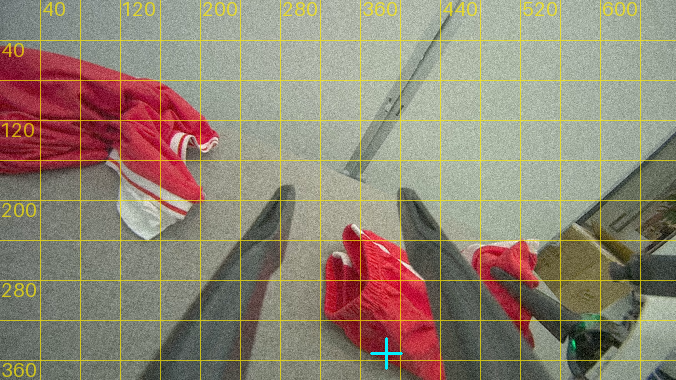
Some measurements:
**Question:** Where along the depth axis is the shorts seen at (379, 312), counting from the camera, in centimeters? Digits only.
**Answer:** 20.6

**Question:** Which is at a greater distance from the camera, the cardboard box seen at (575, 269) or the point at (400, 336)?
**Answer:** cardboard box seen at (575, 269)

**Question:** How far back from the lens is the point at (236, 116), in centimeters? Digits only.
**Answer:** 61.1

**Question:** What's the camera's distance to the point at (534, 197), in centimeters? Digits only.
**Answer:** 93.3

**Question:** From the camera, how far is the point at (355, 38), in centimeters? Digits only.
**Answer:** 57.0

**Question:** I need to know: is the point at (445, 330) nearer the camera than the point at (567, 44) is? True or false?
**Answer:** True

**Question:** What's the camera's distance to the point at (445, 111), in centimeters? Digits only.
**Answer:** 73.2

